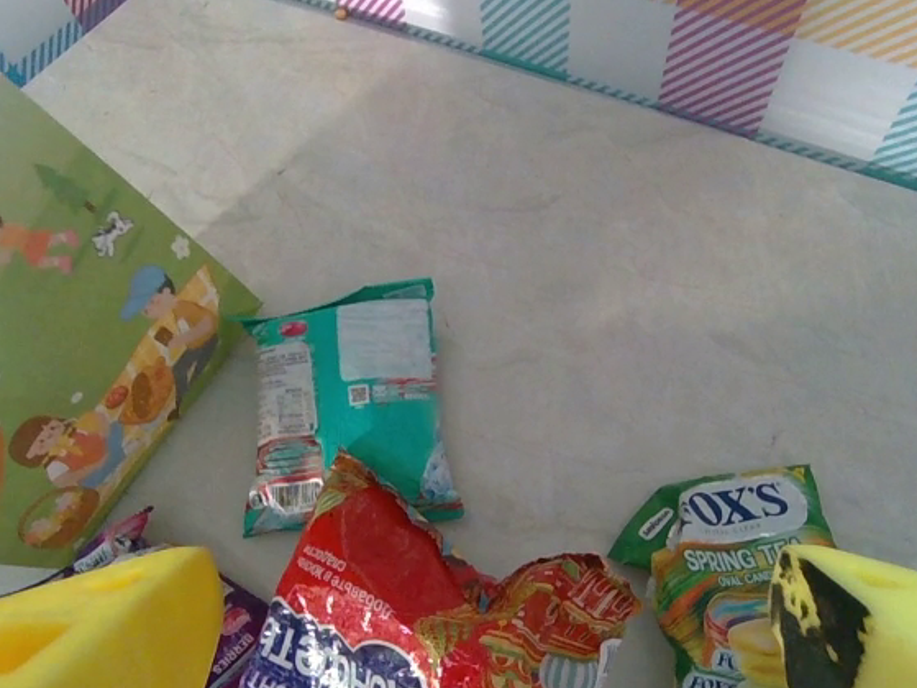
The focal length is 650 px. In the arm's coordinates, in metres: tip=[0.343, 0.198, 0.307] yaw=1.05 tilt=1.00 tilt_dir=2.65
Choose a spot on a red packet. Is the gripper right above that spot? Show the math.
Red packet: pixel (378, 598)
Spot straight below the gripper: (516, 669)
Gap right in the picture ≈ -0.057 m
Gap up in the picture ≈ 0.029 m
Picture right, in the arm's axes = (cos(yaw), sin(yaw)) = (cos(1.05), sin(1.05)) = (0.498, 0.867)
Picture up, in the arm's axes = (-sin(yaw), cos(yaw)) = (-0.867, 0.498)
Move = gap right * picture right + gap up * picture up = -0.057 * (0.498, 0.867) + 0.029 * (-0.867, 0.498) = (-0.054, -0.035) m
Target = tip + move = (0.343, 0.198) + (-0.054, -0.035) = (0.289, 0.163) m
Distance to move = sqrt((-0.054)^2 + (-0.035)^2) = 0.064 m
Lined up (within 0.02 m)? 0.064 >= 0.02, so no
